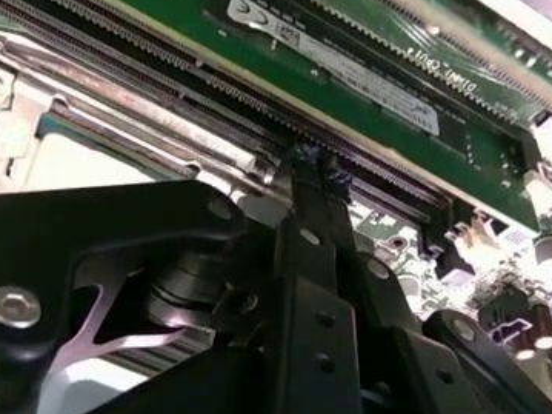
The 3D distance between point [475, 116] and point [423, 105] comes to 1.7 cm.
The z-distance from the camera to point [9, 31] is 14.0 cm.
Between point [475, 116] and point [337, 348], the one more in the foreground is point [337, 348].
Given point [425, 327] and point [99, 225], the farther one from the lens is point [425, 327].
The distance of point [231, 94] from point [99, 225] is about 6.4 cm.
